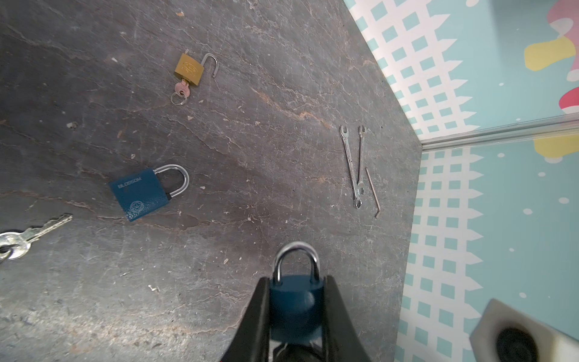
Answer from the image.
How much is the width of the small blue padlock at 139,192? I need it in mm.
Answer:
36 mm
